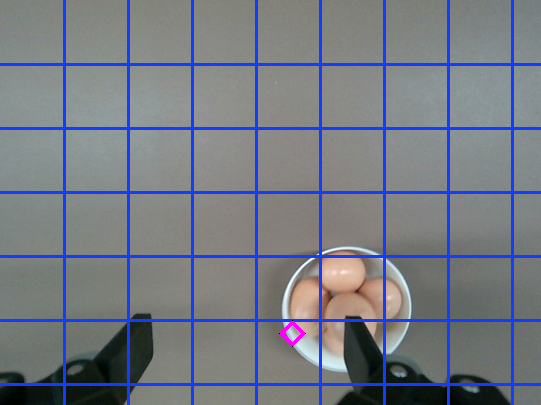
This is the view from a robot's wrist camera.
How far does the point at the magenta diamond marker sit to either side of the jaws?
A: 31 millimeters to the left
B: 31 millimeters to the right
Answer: B
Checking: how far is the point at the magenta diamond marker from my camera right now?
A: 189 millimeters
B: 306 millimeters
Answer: B
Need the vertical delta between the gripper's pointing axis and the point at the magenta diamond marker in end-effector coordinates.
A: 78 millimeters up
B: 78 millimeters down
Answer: B
